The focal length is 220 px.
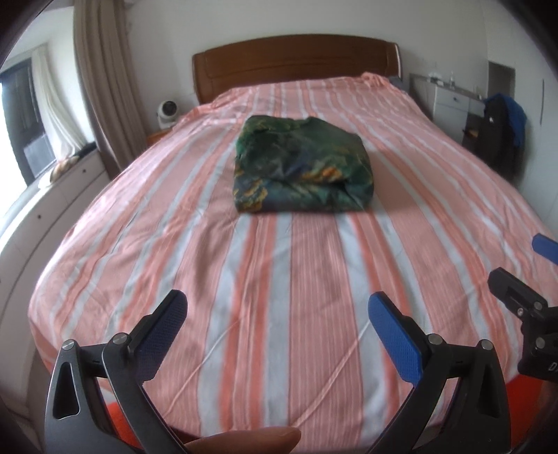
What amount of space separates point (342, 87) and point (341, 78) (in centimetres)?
11.8

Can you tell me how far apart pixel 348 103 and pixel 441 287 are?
50.46 inches

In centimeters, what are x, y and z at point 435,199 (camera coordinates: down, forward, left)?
(-7.2, 37.7, -35.0)

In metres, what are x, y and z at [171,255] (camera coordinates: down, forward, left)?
(0.040, 0.334, 0.179)

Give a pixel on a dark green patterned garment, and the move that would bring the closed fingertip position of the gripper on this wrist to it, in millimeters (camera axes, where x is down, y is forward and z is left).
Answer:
[302, 164], offset (-152, 233, -45)

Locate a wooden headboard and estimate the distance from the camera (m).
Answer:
[296, 66], 1.345 m

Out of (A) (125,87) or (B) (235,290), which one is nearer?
(B) (235,290)

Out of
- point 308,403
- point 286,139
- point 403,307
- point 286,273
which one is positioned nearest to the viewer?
point 308,403

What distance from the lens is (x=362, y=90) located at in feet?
4.12

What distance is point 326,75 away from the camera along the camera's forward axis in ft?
4.45

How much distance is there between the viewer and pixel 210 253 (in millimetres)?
332

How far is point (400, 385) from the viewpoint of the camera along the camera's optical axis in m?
0.16

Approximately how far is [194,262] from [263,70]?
1.73m

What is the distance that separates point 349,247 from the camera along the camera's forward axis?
319 millimetres

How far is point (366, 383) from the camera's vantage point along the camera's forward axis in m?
0.17

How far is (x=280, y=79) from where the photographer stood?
142.2 cm

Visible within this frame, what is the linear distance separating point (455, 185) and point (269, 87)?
1414 millimetres

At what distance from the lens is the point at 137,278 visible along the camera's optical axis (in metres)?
0.30

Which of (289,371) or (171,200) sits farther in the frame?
(171,200)
